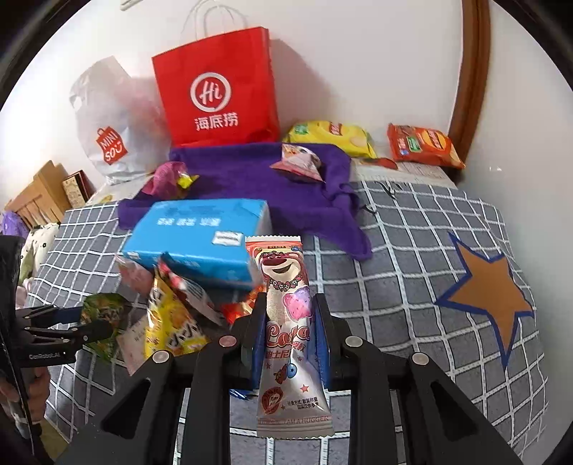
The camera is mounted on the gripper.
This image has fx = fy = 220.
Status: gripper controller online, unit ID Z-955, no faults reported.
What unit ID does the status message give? Z-955
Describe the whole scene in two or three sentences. A surface covered with a grey and white patterned cloth holds many colourful packets, a blue box and a folded purple cloth. A red bag with handles and a whitish plastic bag stand at the back against a pale wall. Black gripper parts reach in from the bottom and the left edge.
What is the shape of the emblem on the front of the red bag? The emblem is a white circle with a design inside it.
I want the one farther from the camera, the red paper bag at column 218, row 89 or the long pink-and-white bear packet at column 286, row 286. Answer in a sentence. The red paper bag is further away.
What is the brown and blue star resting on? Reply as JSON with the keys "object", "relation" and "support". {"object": "star", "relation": "on", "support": "patterned cloth"}
